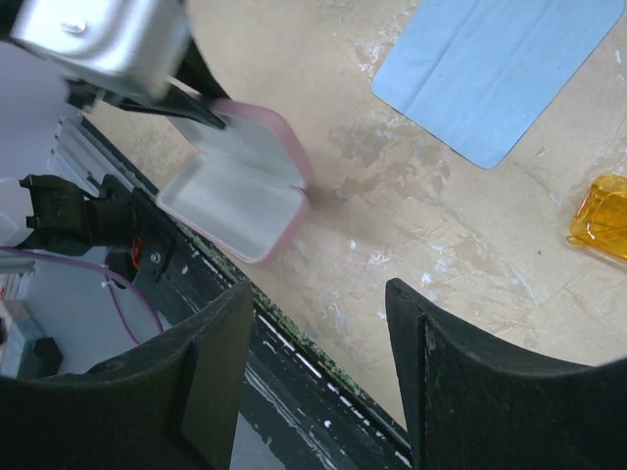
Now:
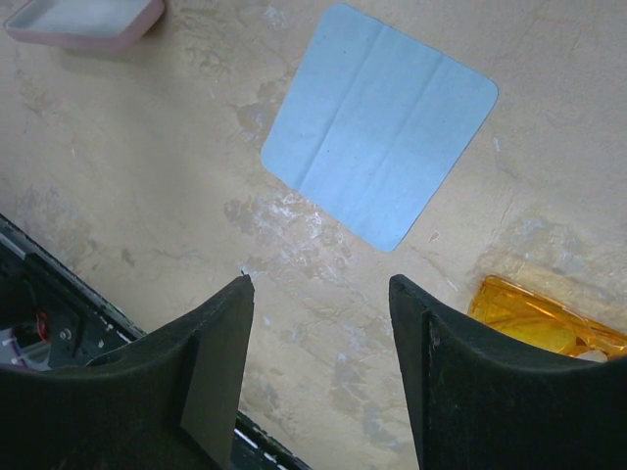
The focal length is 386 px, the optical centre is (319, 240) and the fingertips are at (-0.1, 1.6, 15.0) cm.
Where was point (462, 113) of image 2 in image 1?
[584, 28]
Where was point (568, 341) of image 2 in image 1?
out of view
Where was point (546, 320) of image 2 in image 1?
out of view
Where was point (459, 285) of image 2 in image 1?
[563, 199]
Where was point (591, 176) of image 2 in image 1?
out of view
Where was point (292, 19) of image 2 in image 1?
out of view
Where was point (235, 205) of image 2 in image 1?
[340, 131]
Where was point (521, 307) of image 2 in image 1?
out of view
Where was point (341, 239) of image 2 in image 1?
[442, 158]
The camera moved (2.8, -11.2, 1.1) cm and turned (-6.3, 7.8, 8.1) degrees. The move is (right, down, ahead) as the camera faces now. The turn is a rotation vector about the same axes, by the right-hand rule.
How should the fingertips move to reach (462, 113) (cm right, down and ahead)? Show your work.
In image 1: (584, 28)
Lens distortion: small
With the camera's turn undone = (584, 28) rotated by (6.3, -7.8, -8.1) degrees = (494, -44)
Parallax in y = -44 - 113 = -157 px
Pixels from centre = -44 - 240 = -284 px
Depth = (focal length * move down - pixels from centre * move ahead) / parallax = (386 * (-11.2) - (-284) * 1.1) / (-157) = (-4323.2 - (-312.4)) / (-157) = -4010.8 / (-157) = 25.5 cm
Right of the camera = (x - centre x) * depth / focal length = (462 - 319) * 25.5 / 386 = 9.4 cm
Down from the camera = (y - centre y) * depth / focal length = (113 - 240) * 25.5 / 386 = -8.4 cm
From the fingertips = (right, down, depth) - fingertips = (9.4, -8.4, 25.5) - (-0.1, 1.6, 15.0) = (9.5, -10.0, 10.5) cm
Between the fingers? no
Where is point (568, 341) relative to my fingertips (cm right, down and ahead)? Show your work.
In image 1: out of view, so can't triangulate
Depth by eye ≈ 23.0 cm
Right of the camera ≈ 15.1 cm
Down from the camera ≈ 6.1 cm
From the fingertips = (right, down, depth) - fingertips = (15.1, 6.1, 23.0) - (-0.1, 1.6, 15.0) = (15.2, 4.5, 8.0) cm
Between the fingers? no
